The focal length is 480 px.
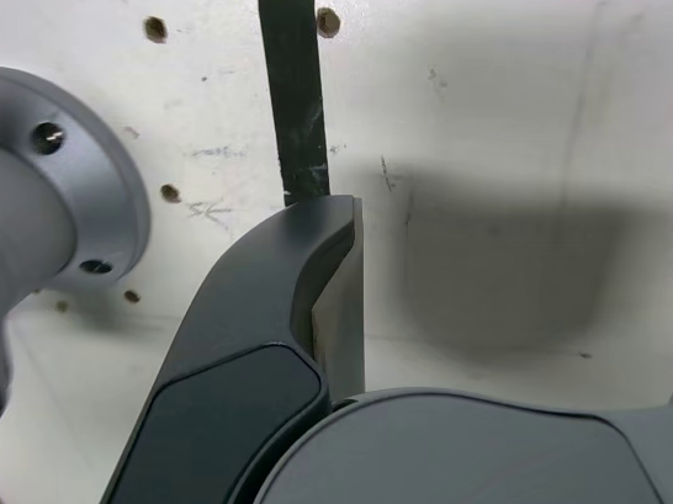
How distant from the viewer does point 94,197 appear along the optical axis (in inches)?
7.64

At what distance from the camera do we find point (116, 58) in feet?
0.585

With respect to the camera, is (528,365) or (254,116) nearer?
(254,116)

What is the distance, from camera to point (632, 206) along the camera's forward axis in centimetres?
17.1

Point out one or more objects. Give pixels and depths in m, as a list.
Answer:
- black strip (293, 95): 0.173 m

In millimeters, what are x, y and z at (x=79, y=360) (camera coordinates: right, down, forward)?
(-149, 63, 279)

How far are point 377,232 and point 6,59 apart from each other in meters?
0.158

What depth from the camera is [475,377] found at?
0.229 metres

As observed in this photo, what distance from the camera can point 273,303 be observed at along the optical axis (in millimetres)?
84

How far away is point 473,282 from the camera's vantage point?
20.1cm

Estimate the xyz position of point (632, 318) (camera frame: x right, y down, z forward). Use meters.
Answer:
(0.123, 0.028, 0.195)

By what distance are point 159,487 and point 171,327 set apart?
200mm

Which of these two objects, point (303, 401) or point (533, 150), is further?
point (533, 150)

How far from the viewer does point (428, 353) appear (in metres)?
0.227

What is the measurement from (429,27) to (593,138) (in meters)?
0.067

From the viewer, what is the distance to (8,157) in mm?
183

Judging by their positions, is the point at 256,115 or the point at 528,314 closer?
the point at 256,115

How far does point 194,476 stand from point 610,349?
201 mm
